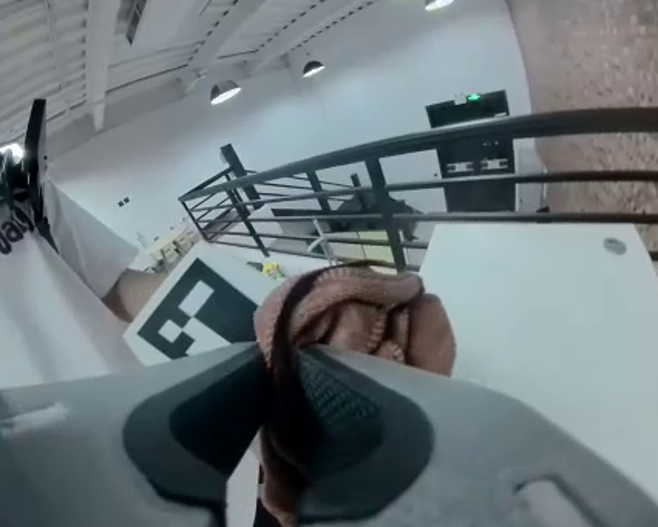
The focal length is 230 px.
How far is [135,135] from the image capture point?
106.73 inches

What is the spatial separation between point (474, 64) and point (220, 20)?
4.744 m

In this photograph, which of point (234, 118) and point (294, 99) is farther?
point (294, 99)

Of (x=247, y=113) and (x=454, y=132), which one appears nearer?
(x=454, y=132)

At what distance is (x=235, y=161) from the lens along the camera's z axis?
3086mm

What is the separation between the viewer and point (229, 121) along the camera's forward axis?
3.887m

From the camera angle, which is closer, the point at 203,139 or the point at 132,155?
the point at 132,155

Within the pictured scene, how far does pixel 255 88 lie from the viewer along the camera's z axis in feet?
13.525

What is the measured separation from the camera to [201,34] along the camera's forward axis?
78.79 inches

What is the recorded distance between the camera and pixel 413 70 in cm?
399.0

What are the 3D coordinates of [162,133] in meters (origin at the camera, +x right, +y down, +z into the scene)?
(-2.873, -2.247, 3.047)

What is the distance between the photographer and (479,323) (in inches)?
17.83

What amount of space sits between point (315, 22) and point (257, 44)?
4.200 ft

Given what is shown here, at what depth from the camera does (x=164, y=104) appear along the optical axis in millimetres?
2905

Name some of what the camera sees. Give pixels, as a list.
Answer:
- bunched brown cloth (359,308)

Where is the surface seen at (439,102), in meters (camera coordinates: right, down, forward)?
(2.647, -3.481, 4.431)

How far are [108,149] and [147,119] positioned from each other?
858mm

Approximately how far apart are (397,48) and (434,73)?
0.941 meters
